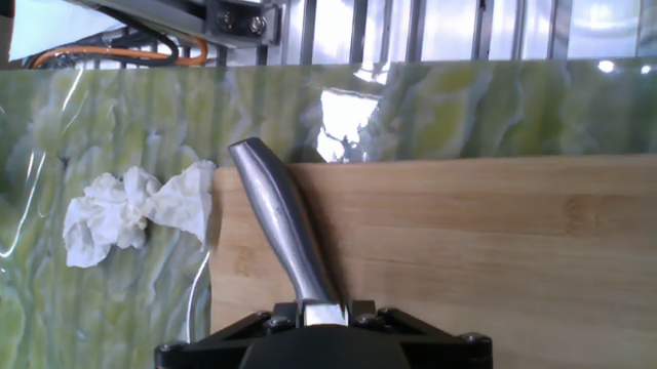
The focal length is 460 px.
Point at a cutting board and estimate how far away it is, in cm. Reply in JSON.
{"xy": [462, 246], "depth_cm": 25.0}
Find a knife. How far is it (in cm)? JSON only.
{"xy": [279, 226], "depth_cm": 28.1}
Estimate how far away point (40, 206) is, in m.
0.477
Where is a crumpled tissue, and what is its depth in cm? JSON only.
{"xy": [128, 213], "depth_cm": 39.2}
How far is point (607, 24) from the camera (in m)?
0.230
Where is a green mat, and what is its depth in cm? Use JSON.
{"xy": [103, 123], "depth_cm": 43.4}
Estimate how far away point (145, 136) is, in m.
0.405
